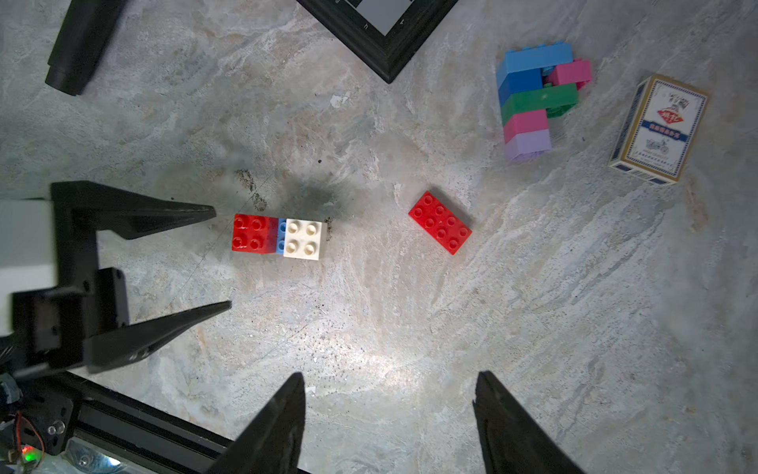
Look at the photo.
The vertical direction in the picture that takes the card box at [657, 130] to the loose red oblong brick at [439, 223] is down.
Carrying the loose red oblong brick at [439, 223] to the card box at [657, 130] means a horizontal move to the right in the frame.
